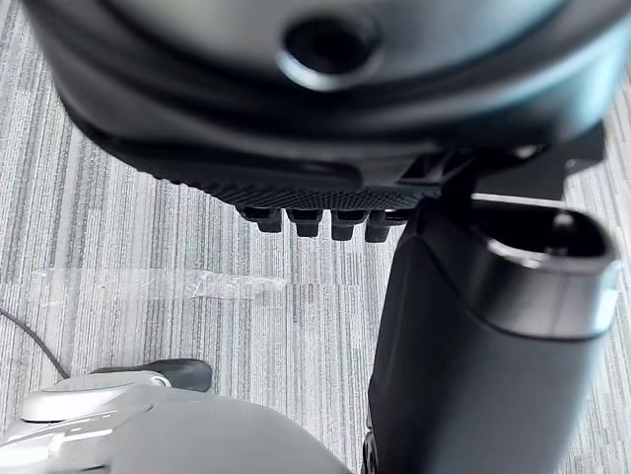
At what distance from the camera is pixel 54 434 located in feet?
0.522

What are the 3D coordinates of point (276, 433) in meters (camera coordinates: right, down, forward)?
(-0.017, 0.060, 0.098)

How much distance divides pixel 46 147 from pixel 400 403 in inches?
27.96

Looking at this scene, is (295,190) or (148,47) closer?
(148,47)

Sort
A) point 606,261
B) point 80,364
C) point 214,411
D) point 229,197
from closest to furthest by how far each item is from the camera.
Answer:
1. point 606,261
2. point 229,197
3. point 214,411
4. point 80,364

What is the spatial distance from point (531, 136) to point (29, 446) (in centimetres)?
26.0

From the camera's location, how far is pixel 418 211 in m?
0.061

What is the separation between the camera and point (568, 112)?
42 mm

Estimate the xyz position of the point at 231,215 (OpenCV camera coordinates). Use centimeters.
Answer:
(-19.1, -7.3, 57.9)

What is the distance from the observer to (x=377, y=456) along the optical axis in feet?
0.240

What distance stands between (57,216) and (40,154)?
0.116m

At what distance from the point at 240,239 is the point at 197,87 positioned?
0.553 metres

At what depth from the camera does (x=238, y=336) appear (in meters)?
0.553

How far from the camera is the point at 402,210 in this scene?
9.1cm

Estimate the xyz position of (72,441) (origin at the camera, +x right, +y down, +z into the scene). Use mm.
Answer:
(-132, 98, 148)

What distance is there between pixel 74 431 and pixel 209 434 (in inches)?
5.14

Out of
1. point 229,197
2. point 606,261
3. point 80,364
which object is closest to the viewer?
point 606,261

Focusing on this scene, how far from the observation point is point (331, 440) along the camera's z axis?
584 mm

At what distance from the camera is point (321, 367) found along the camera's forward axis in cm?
59.8

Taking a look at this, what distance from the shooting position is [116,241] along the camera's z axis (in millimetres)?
518

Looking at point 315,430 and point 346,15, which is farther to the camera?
point 315,430

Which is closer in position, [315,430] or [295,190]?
[295,190]

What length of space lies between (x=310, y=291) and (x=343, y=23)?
1.913 feet
